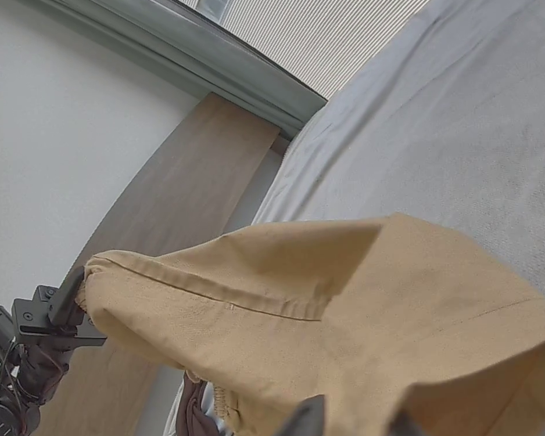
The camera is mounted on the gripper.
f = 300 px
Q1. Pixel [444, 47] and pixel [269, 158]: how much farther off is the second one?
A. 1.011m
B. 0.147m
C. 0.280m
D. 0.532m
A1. A

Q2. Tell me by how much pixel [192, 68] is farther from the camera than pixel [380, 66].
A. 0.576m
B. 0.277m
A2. A

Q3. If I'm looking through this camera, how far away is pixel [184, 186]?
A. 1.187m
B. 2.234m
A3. A

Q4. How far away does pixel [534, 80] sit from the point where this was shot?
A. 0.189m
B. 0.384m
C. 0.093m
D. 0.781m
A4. A

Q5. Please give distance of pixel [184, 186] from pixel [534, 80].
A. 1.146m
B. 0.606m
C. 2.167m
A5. A

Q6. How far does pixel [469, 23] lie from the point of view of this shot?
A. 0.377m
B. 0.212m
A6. A

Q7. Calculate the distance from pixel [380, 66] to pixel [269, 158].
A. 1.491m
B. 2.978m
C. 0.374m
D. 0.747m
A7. D

